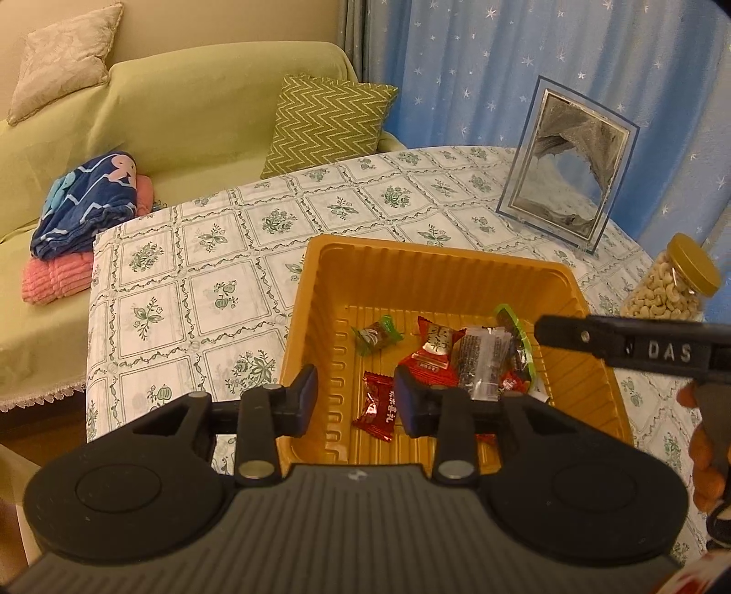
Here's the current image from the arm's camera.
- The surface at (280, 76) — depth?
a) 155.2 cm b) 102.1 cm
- b) 102.1 cm
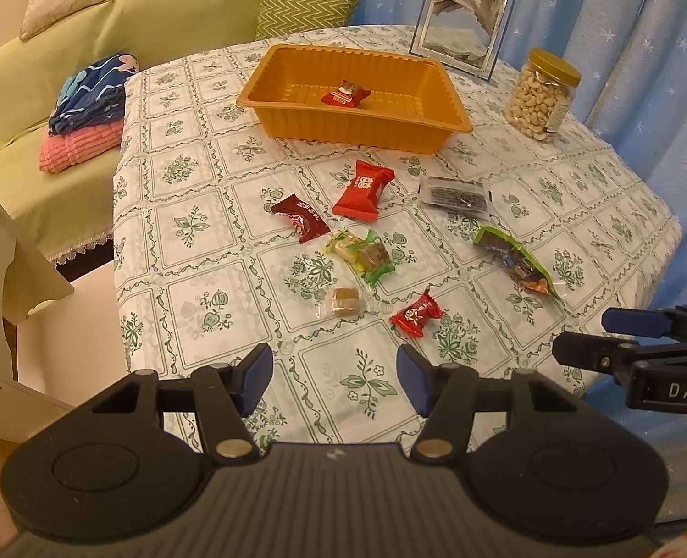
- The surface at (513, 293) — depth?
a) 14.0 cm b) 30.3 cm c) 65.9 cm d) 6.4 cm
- b) 30.3 cm
